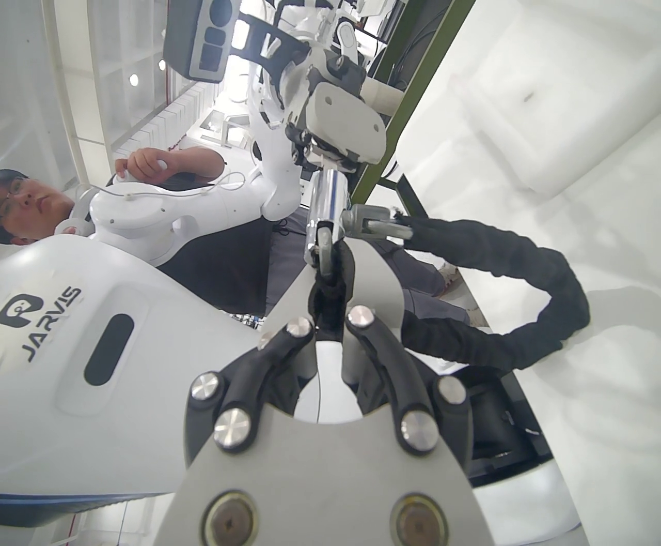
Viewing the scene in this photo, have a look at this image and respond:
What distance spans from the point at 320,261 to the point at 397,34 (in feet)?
3.30

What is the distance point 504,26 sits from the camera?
1.099ft

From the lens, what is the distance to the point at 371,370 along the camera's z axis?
2.94 inches

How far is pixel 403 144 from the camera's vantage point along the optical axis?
0.56m

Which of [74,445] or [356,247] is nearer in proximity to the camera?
[356,247]

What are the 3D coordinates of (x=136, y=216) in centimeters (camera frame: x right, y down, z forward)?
(-29.8, -7.1, 36.9)

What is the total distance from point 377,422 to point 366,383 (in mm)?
18

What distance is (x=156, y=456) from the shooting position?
0.23 meters

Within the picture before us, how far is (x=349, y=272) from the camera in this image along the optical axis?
0.10 meters

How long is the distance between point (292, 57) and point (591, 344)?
1.154 ft

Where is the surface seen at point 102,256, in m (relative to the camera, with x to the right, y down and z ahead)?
(-0.261, -0.007, 0.271)

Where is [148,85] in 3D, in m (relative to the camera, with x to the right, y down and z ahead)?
(-3.629, -3.564, 4.639)

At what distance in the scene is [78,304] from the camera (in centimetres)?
21.4

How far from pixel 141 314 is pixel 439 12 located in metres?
0.96

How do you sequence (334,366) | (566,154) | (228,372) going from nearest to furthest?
(228,372)
(566,154)
(334,366)

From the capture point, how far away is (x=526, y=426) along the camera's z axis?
0.68 metres

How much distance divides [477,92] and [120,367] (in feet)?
1.76

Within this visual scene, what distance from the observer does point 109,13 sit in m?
3.15

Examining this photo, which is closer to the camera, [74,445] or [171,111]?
[74,445]

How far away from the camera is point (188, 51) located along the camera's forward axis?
15.4cm

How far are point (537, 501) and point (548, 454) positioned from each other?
117mm

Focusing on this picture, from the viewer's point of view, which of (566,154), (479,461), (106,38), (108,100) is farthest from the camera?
(108,100)

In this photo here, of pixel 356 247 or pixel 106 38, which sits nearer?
pixel 356 247
